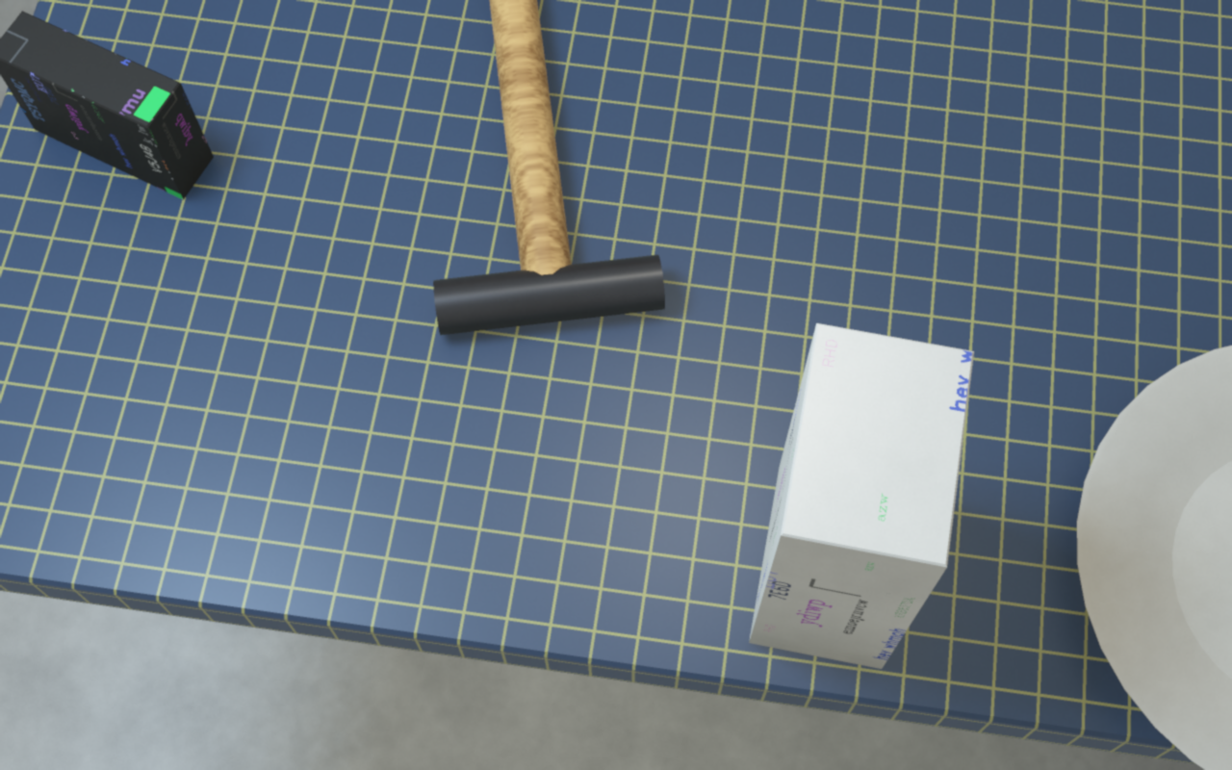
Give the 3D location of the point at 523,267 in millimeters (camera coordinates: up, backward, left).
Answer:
(57, -782, 45)

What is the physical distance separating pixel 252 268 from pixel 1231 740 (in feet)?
1.666

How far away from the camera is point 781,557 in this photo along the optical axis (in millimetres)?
604

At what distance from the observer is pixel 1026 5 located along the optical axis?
864mm

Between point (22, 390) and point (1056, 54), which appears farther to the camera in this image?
point (1056, 54)

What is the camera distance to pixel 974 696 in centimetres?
71.7

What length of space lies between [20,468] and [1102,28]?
1.960 feet

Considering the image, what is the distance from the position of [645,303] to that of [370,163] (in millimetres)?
168

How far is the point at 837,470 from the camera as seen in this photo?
1.936ft

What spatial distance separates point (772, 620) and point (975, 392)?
170mm

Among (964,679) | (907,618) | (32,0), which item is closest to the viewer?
(907,618)

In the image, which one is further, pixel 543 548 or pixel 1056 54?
pixel 1056 54

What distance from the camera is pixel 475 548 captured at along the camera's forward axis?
2.445ft

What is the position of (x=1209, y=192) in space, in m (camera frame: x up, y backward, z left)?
(0.098, -0.818, -0.303)

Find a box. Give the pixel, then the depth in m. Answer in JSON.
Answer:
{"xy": [862, 496], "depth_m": 0.586}

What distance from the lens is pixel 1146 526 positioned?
0.738 m

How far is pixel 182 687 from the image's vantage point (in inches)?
55.49

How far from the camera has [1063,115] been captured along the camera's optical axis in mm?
837
